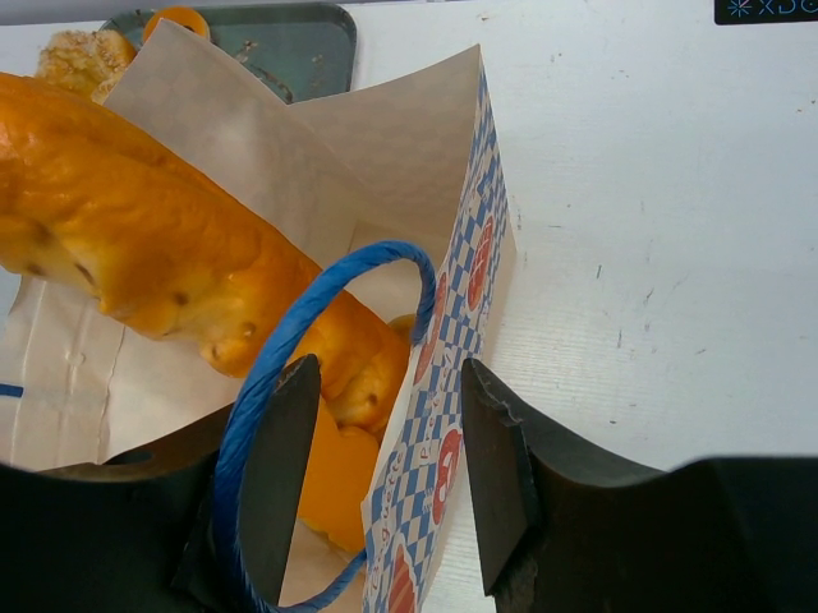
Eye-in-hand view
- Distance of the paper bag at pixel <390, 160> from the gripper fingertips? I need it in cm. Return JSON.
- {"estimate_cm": 16.0}
